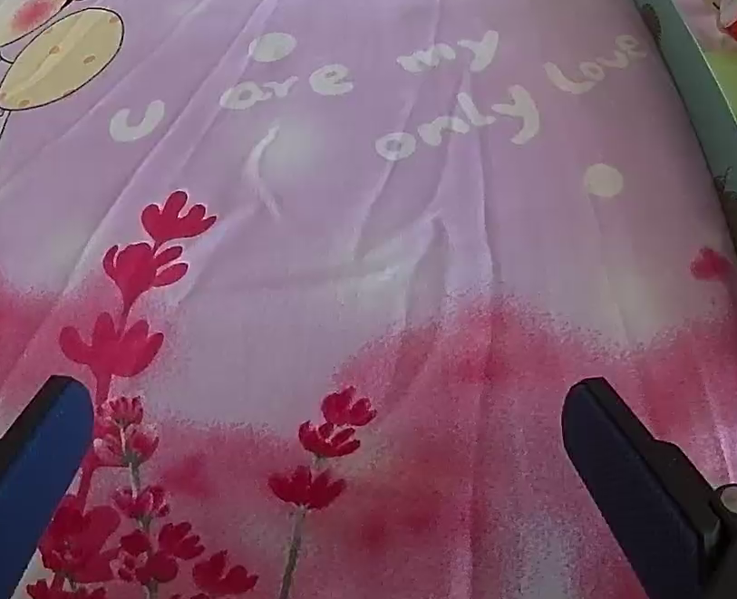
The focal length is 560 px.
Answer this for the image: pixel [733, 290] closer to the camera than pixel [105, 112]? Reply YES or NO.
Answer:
YES.
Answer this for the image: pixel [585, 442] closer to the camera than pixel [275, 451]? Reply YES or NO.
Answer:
YES.
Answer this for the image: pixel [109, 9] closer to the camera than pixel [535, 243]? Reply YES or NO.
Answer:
NO.
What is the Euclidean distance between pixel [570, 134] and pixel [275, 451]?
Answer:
About 13.9 cm.
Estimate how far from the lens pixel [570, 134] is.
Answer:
About 17.8 cm.
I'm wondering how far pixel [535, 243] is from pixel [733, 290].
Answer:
About 6.9 cm.
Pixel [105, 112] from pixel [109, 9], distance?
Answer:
About 7.3 cm.
